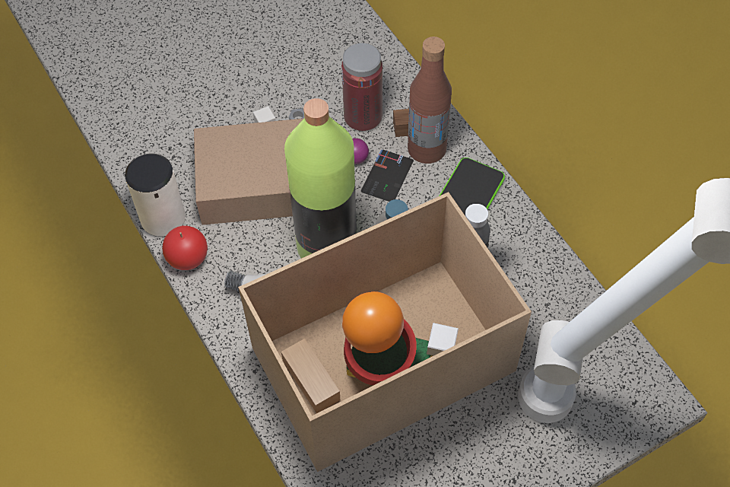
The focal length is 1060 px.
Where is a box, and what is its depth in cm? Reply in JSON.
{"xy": [242, 171], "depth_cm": 152.9}
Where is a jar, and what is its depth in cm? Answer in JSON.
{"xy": [362, 87], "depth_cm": 155.0}
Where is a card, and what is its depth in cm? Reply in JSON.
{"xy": [387, 176], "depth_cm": 159.9}
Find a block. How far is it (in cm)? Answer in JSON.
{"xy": [310, 376], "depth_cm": 139.2}
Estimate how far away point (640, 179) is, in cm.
247.4
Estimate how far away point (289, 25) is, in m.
1.76
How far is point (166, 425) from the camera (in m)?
2.17
